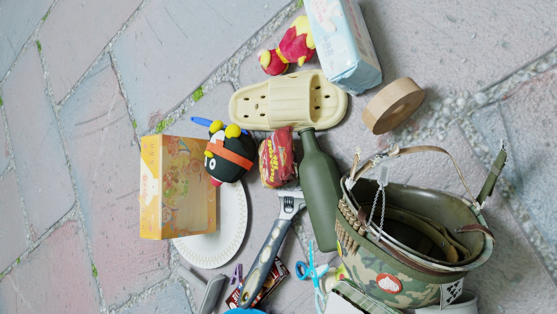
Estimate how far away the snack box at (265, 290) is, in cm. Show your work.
Edges: (279, 258), (229, 308)
Physical span ≈ 13.7 cm
Span in the image = sqrt((279 - 229)^2 + (308 - 258)^2) = 71 px
Focal length ≈ 400 px
Distance = focal length * physical span / span in the image = 400 * 13.7 / 71 = 77.2 cm
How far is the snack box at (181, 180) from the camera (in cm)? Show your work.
Edges: (177, 135), (177, 237)
Physical span ≈ 20.3 cm
Span in the image = 237 - 135 = 102 px
Distance = focal length * physical span / span in the image = 400 * 20.3 / 102 = 79.6 cm
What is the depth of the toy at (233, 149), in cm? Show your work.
Edges: (216, 120), (216, 186)
Physical span ≈ 12.8 cm
Span in the image = 186 - 120 = 66 px
Distance = focal length * physical span / span in the image = 400 * 12.8 / 66 = 77.6 cm
